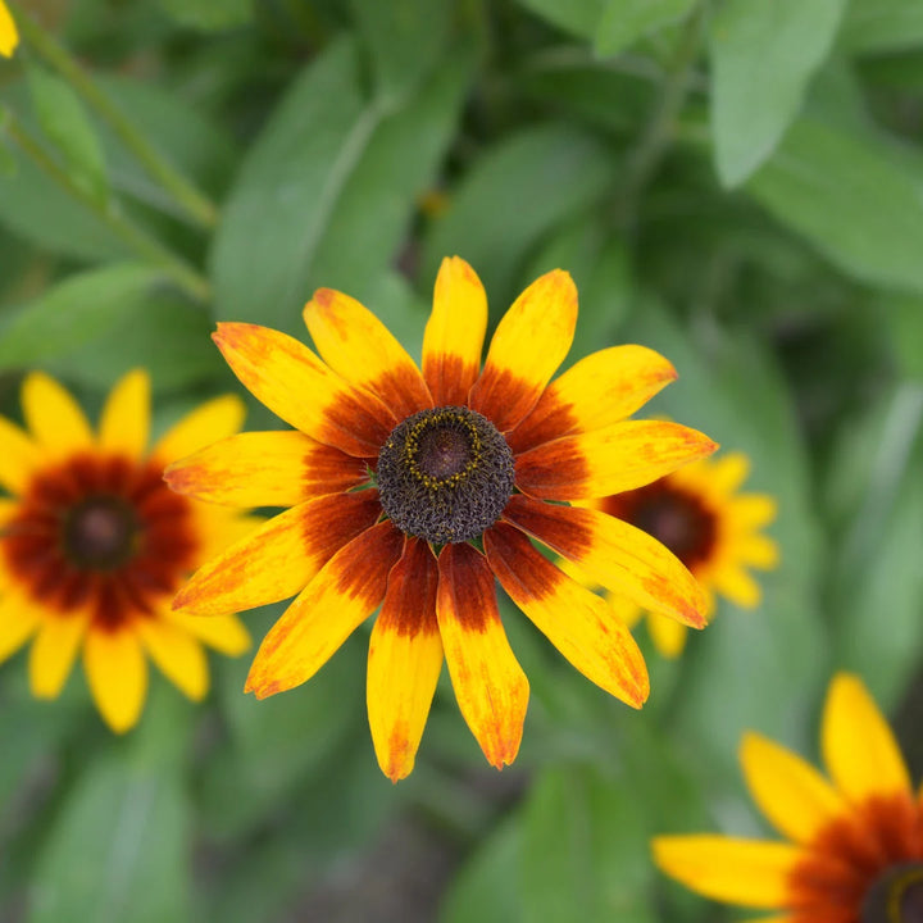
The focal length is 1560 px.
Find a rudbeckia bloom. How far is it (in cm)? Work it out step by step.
Pixel: (441, 504)
Edge pixels: (176, 489), (714, 446)
Apparent span = √((714 - 176)² + (489 - 446)²) = 540 px
Actual span ≈ 7.4 cm
Depth = focal length · actual span / apparent span = 1560 · 7.4 / 540 = 21.4 cm
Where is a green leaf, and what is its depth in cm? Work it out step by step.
Pixel: (330, 190)
Edge pixels: (230, 315), (458, 54)
Apparent span = √((458 - 230)² + (315 - 54)²) = 347 px
Actual span ≈ 6.9 cm
Depth = focal length · actual span / apparent span = 1560 · 6.9 / 347 = 31.0 cm
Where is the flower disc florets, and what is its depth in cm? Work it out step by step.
Pixel: (445, 474)
Edge pixels: (399, 528), (490, 422)
Apparent span = √((490 - 399)² + (528 - 422)²) = 140 px
Actual span ≈ 1.9 cm
Depth = focal length · actual span / apparent span = 1560 · 1.9 / 140 = 21.2 cm
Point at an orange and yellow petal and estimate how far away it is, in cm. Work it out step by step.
Pixel: (404, 660)
Edge pixels: (391, 778), (417, 540)
Apparent span = √((417 - 391)² + (778 - 540)²) = 239 px
Actual span ≈ 3.2 cm
Depth = focal length · actual span / apparent span = 1560 · 3.2 / 239 = 20.9 cm
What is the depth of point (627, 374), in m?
0.215
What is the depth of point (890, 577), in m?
0.404
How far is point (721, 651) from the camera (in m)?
0.390
